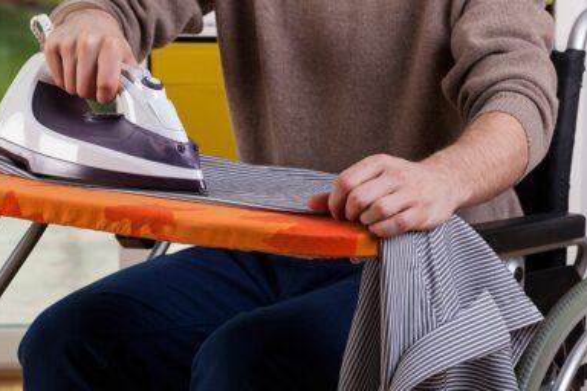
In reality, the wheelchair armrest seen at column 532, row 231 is 0.04 m wide.
